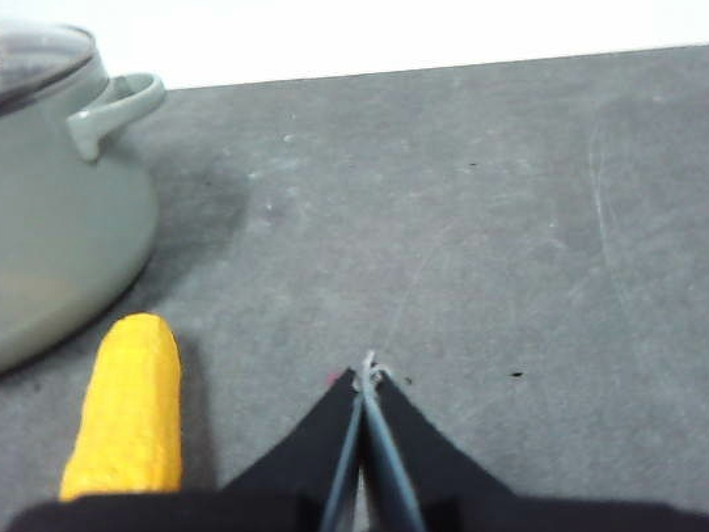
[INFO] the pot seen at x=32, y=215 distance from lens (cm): 29.2
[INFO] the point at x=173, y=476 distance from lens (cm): 23.4
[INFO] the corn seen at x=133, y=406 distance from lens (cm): 24.8
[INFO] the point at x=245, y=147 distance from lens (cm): 57.3
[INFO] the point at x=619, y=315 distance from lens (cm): 31.4
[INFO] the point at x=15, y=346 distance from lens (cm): 30.4
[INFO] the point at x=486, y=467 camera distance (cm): 24.5
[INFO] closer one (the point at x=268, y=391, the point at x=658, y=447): point at x=658, y=447
